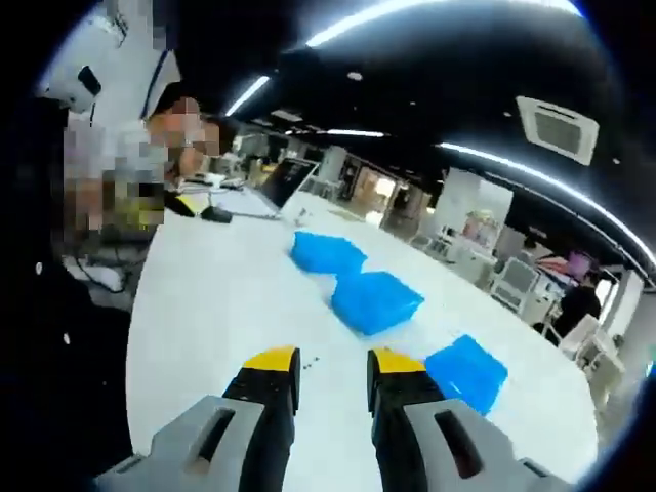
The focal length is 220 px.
If you measured straight from pixel x=489, y=199 to pixel x=426, y=92 with a ruler, what would you get?
I get 218 cm.
Could you tell me how far apart pixel x=323, y=72 and pixel x=378, y=66 really are?
I get 100 cm.
depth of pixel x=426, y=92
Roughly 214 cm.
What's the camera's distance to pixel x=489, y=199?
Somewhere near 308 cm.
depth of pixel x=323, y=72
Roughly 253 cm.
